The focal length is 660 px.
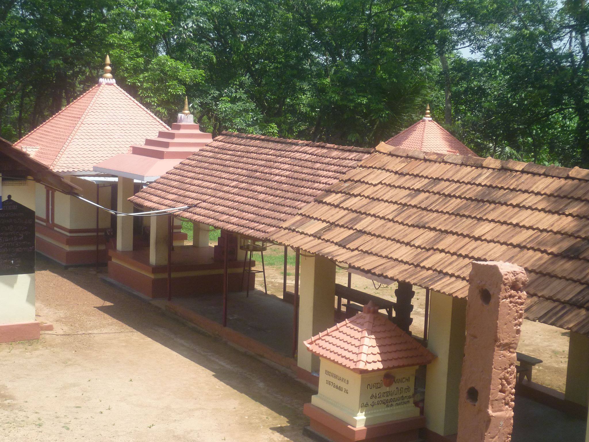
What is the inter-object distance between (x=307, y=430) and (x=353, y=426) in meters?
0.90

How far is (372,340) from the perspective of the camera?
7211 millimetres

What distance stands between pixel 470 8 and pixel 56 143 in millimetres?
15541

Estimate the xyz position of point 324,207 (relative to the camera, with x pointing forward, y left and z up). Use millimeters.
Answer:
(9305, -423, 184)

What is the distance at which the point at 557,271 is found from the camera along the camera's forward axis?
20.5 feet

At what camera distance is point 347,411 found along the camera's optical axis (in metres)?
7.27

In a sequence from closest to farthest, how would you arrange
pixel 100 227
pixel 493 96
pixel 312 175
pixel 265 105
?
pixel 312 175 → pixel 100 227 → pixel 493 96 → pixel 265 105

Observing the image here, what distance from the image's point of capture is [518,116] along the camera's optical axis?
71.6 feet

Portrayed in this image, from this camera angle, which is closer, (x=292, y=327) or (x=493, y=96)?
(x=292, y=327)

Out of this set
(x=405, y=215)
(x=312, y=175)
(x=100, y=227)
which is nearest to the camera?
(x=405, y=215)

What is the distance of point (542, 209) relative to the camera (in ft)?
23.6

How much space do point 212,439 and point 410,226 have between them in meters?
3.40

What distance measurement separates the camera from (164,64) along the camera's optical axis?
23234 millimetres

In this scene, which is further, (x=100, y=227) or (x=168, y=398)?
(x=100, y=227)

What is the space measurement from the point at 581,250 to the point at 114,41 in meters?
20.2

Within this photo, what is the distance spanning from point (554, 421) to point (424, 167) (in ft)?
12.0

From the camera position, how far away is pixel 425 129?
19266 mm

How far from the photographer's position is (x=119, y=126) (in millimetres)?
17766

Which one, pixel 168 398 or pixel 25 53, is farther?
pixel 25 53

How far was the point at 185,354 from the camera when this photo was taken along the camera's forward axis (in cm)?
1061

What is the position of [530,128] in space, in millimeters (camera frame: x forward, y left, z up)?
(22031, -7859, 3079)

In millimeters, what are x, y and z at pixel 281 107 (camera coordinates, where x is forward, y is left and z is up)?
(27109, 548, 4650)

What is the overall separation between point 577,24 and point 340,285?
40.4 feet
